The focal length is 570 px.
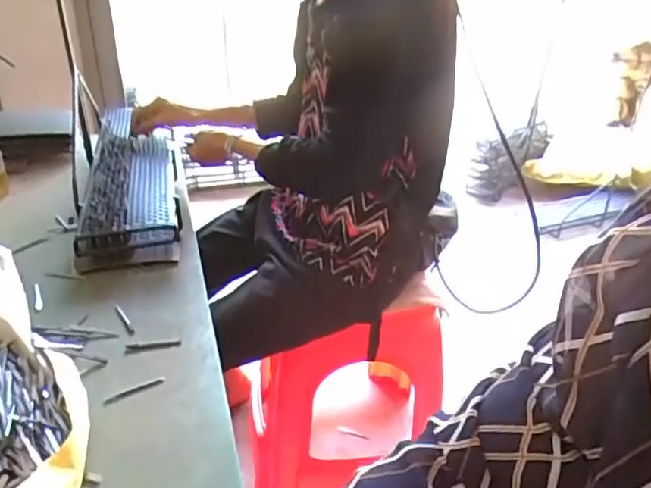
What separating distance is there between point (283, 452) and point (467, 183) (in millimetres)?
1906

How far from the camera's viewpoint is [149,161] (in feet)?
3.606

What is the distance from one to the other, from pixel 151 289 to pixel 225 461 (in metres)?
0.335

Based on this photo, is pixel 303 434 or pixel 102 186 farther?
pixel 303 434

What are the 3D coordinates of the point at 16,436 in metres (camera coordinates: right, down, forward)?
(-0.291, 0.181, 0.513)

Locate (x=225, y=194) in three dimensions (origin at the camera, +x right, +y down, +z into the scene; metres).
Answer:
(-0.490, -0.242, 2.732)

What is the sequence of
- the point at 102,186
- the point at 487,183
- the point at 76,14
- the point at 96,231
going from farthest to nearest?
the point at 487,183
the point at 76,14
the point at 102,186
the point at 96,231

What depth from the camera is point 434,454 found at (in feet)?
1.124

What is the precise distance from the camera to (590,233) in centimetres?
253.4

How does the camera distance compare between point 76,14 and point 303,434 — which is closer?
point 303,434

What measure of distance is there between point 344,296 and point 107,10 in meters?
2.035

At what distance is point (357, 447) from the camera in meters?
1.399

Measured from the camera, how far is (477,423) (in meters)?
0.332

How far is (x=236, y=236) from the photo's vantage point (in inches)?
43.46

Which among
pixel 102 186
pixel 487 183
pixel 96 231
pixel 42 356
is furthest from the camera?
pixel 487 183

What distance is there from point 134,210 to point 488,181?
219.9 cm

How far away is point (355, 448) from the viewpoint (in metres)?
1.397

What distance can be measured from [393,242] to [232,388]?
2.449 ft

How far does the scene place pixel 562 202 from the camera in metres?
2.466

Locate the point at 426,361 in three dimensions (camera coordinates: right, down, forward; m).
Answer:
(0.198, 0.233, 1.137)

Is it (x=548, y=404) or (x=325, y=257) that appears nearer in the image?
(x=548, y=404)

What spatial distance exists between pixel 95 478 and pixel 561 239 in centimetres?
228.8

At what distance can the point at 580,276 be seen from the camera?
0.284 meters
